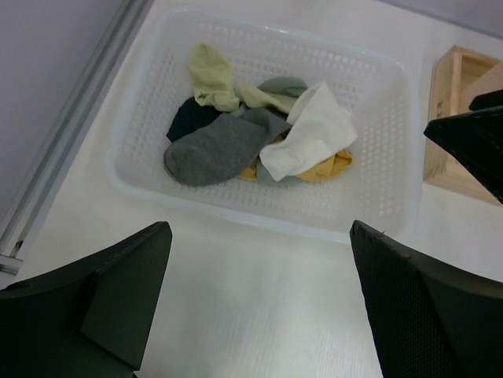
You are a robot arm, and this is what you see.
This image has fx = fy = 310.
right or left: the white sock at <322, 131> position relative to gripper in the photo?
right
The white sock at <322, 131> doesn't move. Which way, right or left, does the grey sock at <214, 153> need to travel in the image to reach it?
right
